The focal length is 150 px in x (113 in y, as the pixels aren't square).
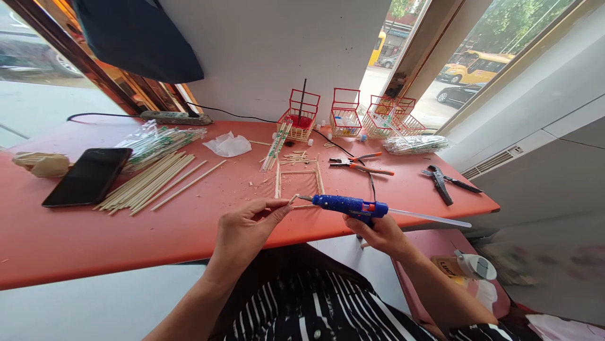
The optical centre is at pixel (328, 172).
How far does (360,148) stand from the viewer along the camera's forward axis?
0.563 metres

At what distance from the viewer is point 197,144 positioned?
0.435m

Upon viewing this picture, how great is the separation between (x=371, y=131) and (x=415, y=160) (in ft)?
0.709

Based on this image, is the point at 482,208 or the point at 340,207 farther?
the point at 482,208

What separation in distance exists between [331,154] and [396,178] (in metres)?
0.227

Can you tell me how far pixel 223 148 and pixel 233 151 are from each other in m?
0.027

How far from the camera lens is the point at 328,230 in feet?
1.011

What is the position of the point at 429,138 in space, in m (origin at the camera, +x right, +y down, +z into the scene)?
(0.372, -0.168, 0.557)

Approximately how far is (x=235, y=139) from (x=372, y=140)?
18.85 inches

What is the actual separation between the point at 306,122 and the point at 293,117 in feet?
0.165

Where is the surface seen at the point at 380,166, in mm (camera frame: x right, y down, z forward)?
(169, -24, 495)

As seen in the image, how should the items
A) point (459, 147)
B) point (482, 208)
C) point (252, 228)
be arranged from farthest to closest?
point (459, 147)
point (482, 208)
point (252, 228)

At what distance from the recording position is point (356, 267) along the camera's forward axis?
0.883 metres

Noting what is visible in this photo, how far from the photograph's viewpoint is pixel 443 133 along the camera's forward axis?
1087 millimetres

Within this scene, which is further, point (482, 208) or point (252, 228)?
point (482, 208)

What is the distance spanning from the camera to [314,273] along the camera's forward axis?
1.154 ft

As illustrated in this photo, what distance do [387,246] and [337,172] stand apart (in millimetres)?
268

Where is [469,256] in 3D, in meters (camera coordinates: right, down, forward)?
(0.446, 0.352, 0.478)

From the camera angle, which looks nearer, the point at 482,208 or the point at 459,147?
the point at 482,208

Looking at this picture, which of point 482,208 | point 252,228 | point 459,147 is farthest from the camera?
point 459,147

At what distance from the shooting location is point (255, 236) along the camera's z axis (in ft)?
0.628

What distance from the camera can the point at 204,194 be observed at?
0.332m

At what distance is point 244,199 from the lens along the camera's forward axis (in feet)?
1.084
